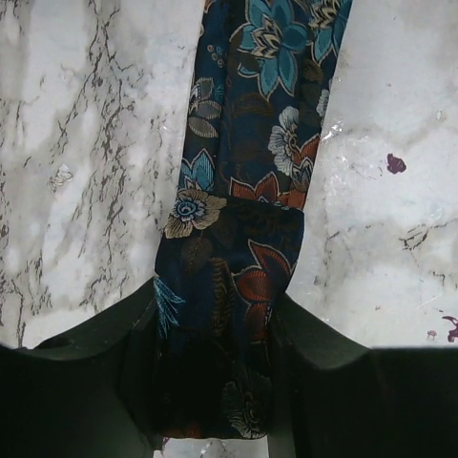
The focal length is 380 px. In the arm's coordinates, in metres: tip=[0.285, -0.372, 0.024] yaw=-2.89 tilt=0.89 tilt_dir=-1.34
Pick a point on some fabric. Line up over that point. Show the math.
Fabric: at (267, 52)
Spot straight below the gripper: (217, 280)
Error right in the picture: about 0.019 m
Error up in the picture: about 0.088 m
Picture right, in the arm's axes = (cos(yaw), sin(yaw)) = (cos(-2.89), sin(-2.89)) = (-0.969, -0.249)
Picture up, in the arm's axes = (-sin(yaw), cos(yaw)) = (0.249, -0.969)
Move = error right * picture right + error up * picture up = 0.019 * (-0.969, -0.249) + 0.088 * (0.249, -0.969) = (0.004, -0.090) m
Target = tip + move = (0.285, -0.372) + (0.004, -0.090) = (0.289, -0.462) m
Distance to move = sqrt(0.004^2 + (-0.090)^2) = 0.090 m
Lined up before moving (within 0.02 m)? 0.090 >= 0.02, so no
